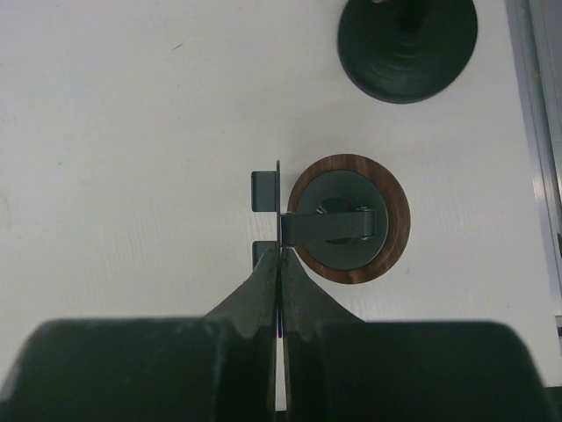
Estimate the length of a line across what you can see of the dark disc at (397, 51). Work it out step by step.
True span ≈ 10.7 cm
Edge pixels: (338, 51), (472, 51)
Span in the image = 472 - 338 = 134 px
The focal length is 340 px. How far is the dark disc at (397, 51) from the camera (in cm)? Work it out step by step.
Distance = focal length * true span / span in the image = 340 * 10.7 / 134 = 27.1 cm
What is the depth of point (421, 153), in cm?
28.6
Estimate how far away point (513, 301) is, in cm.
27.8
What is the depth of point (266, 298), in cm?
9.1
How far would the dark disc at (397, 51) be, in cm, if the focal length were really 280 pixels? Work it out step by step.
Distance = focal length * true span / span in the image = 280 * 10.7 / 134 = 22.4 cm
